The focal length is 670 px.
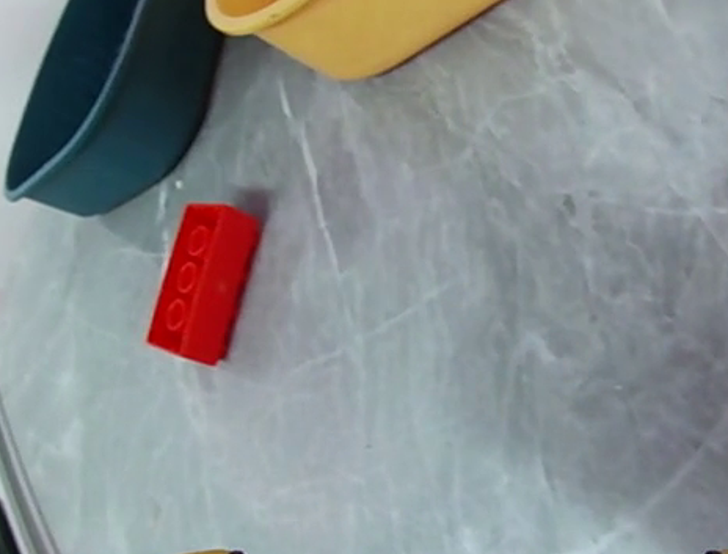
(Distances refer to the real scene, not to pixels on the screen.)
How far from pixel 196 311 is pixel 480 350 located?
0.119 m

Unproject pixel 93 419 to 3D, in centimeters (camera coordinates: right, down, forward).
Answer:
(-15.2, 7.8, 33.7)

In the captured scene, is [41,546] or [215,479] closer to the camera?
[215,479]

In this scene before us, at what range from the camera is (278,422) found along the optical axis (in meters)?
0.242

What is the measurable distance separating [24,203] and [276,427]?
0.465 meters

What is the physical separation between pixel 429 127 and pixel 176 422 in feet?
0.551

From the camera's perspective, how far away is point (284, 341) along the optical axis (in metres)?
0.252

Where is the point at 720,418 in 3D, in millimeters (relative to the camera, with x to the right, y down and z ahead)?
(87, 36, 144)

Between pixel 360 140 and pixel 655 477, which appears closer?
pixel 655 477

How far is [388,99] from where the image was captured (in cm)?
25.6

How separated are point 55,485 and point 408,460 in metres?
0.265

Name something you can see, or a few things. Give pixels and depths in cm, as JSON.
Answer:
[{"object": "table", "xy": [529, 410], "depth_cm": 18.0}, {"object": "dark teal dish", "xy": [121, 77], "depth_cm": 29.4}, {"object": "flat red lego", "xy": [203, 281], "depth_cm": 25.9}]

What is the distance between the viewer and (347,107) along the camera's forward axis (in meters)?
0.271

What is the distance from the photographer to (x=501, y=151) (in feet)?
0.699

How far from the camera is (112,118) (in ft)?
0.988

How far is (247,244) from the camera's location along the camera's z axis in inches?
10.78

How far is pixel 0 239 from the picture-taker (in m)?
0.569

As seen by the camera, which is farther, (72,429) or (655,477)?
(72,429)
